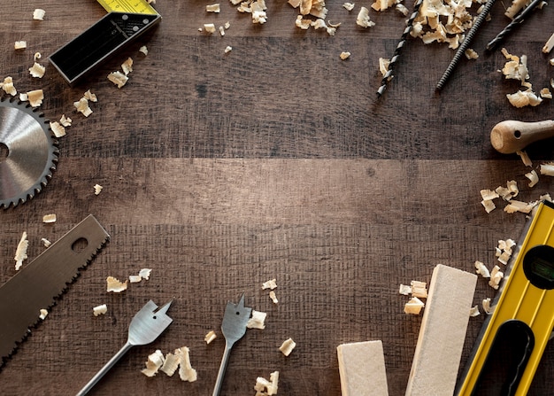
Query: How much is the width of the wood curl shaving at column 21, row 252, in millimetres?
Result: Best guess: 15 millimetres.
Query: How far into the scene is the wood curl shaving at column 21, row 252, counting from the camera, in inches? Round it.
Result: Its depth is about 45 inches.
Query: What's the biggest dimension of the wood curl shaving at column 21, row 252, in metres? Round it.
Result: I'd put the wood curl shaving at column 21, row 252 at 0.05 metres.
